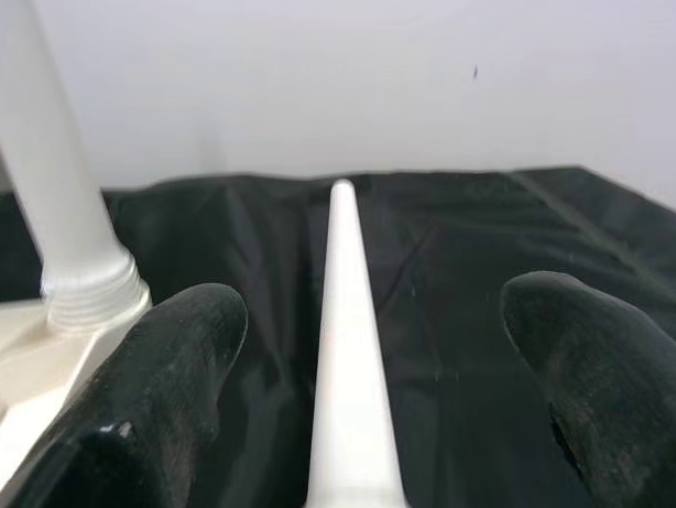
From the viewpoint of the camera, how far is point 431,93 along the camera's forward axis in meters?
0.48

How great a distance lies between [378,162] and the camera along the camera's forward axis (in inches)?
19.65

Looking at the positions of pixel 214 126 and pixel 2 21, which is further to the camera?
pixel 214 126

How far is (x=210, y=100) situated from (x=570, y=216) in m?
0.39

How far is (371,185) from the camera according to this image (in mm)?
492

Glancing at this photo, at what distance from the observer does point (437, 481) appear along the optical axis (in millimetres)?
202

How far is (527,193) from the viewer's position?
0.49 meters

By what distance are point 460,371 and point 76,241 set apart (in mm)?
234

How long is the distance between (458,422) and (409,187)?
30.7 cm

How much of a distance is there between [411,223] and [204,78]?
0.839 ft

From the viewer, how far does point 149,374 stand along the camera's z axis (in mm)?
64

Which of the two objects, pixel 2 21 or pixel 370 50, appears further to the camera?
pixel 370 50

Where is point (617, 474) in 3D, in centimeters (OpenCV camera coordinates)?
(4.2, 3.3, 6.5)

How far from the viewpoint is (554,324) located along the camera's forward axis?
8.3 centimetres

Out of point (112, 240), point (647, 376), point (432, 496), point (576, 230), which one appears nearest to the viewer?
point (647, 376)

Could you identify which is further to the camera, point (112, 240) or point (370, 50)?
point (370, 50)

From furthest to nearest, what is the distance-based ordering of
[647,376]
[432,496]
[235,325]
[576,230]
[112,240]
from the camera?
[576,230] → [112,240] → [432,496] → [235,325] → [647,376]

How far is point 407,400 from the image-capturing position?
0.24 m

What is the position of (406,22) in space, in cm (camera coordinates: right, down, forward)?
(7.1, -23.9, 45.3)

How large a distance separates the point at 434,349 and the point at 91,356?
20.2 cm

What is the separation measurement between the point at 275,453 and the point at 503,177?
42.0 centimetres

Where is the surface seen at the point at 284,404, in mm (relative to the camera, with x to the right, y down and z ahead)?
(-29, 82, 241)

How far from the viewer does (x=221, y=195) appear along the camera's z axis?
1.460ft
